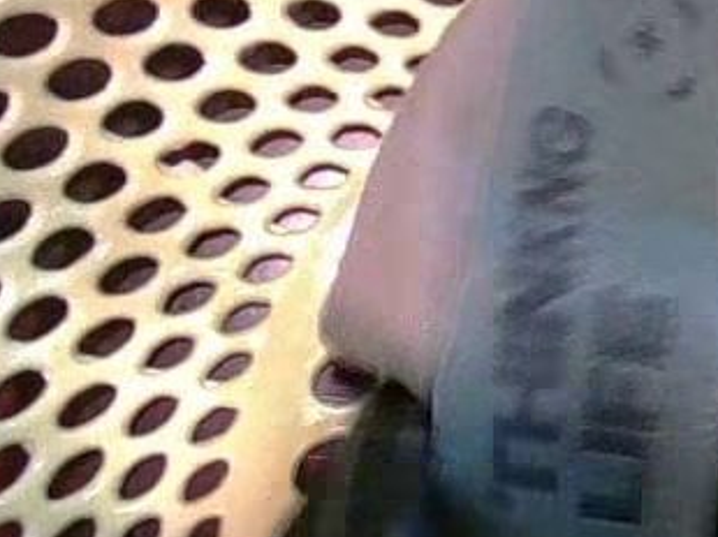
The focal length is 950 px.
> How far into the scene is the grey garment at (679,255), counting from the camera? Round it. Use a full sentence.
The grey garment at (679,255) sits 0.09 metres from the camera.
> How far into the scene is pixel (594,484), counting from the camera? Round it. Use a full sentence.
Pixel (594,484) sits 0.09 metres from the camera.
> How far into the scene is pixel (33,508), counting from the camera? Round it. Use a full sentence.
Pixel (33,508) sits 0.15 metres from the camera.
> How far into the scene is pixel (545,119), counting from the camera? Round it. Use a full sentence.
Pixel (545,119) sits 0.09 metres from the camera.
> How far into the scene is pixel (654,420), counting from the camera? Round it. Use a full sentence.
Pixel (654,420) sits 0.08 metres from the camera.
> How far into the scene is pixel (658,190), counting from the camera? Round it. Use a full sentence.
Pixel (658,190) sits 0.09 metres from the camera.
